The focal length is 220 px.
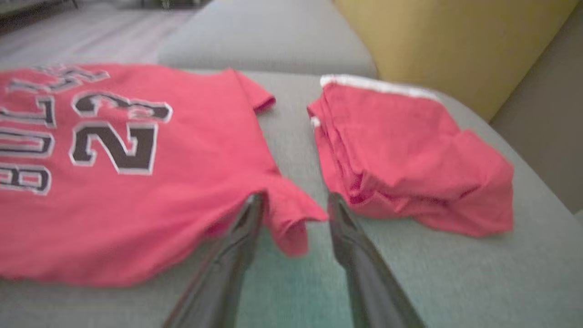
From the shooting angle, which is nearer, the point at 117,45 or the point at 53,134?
the point at 53,134

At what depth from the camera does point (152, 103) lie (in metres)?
0.223

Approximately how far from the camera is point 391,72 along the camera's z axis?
54.1cm

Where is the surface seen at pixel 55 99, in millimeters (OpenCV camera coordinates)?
(-213, -75, 192)

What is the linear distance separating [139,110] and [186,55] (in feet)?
1.271

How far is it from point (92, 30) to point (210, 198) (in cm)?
217.3

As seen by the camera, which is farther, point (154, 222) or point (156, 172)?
point (156, 172)

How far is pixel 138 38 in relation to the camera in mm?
1415

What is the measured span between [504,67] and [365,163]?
1.863 feet

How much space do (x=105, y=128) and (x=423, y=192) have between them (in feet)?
0.879

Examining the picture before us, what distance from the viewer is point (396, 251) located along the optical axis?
6.77 inches

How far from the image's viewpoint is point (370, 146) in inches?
7.75

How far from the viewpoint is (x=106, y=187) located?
0.568 ft

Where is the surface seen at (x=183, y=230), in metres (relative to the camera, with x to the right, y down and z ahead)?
(-0.071, 0.031, 0.146)

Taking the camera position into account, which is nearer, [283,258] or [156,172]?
[283,258]

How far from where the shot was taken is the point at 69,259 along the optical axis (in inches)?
5.18

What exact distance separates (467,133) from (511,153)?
14.2 centimetres

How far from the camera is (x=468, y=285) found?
0.531ft

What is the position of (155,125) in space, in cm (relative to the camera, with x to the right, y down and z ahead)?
(-12.1, -5.0, 19.7)

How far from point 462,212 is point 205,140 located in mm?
229

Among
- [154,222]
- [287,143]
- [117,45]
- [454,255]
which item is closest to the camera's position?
[154,222]

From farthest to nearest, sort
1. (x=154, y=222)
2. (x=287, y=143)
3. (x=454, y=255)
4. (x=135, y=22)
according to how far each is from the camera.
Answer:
(x=135, y=22) → (x=287, y=143) → (x=454, y=255) → (x=154, y=222)

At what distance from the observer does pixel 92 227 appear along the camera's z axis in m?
0.153
